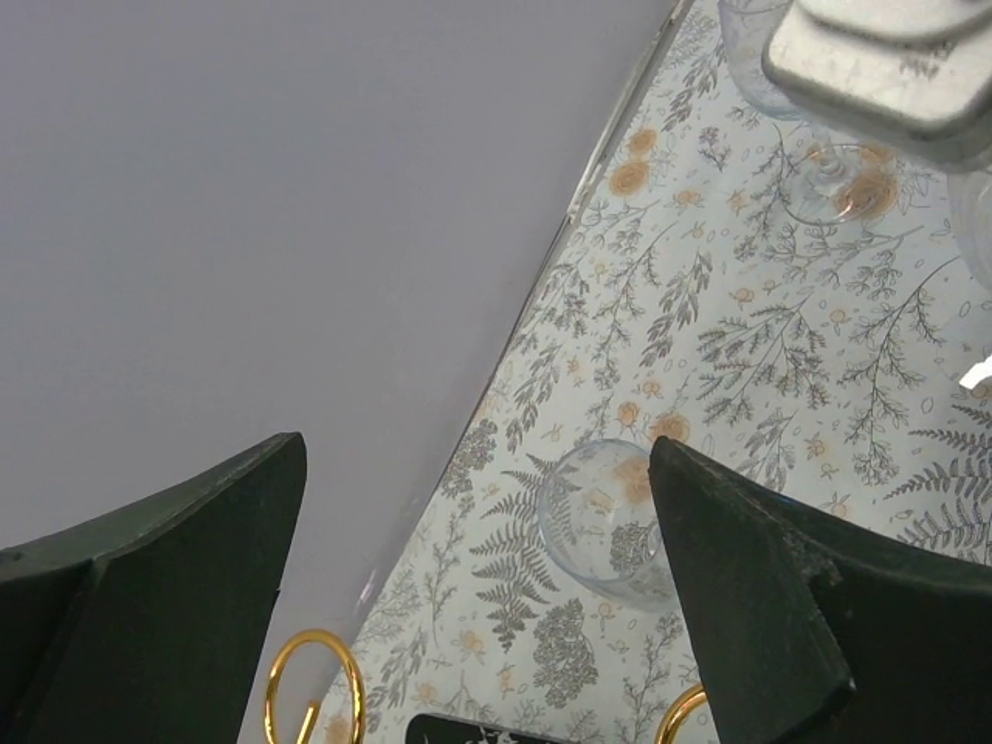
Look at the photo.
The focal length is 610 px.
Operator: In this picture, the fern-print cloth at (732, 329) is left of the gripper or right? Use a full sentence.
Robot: Relative to the gripper, the fern-print cloth at (732, 329) is on the right.
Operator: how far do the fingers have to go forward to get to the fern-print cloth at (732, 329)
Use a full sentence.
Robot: The remaining forward travel before the fingers are even with the fern-print cloth at (732, 329) is 24.3 centimeters.
